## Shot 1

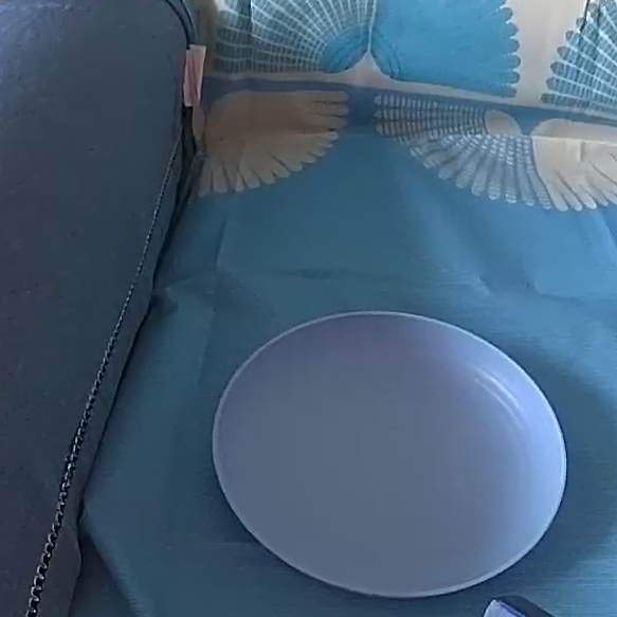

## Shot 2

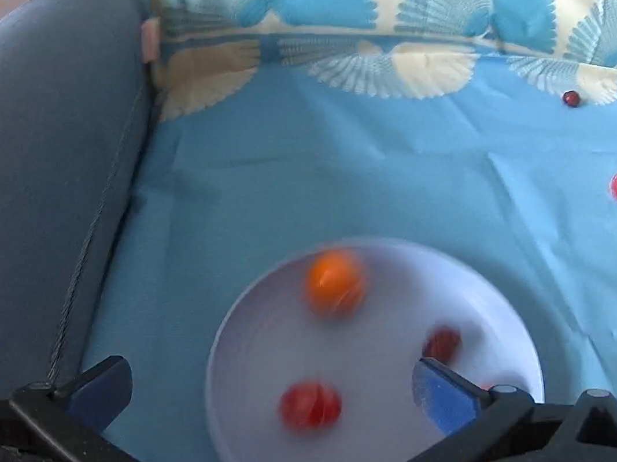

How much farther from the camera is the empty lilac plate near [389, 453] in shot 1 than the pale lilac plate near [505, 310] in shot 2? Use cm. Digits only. 18.1
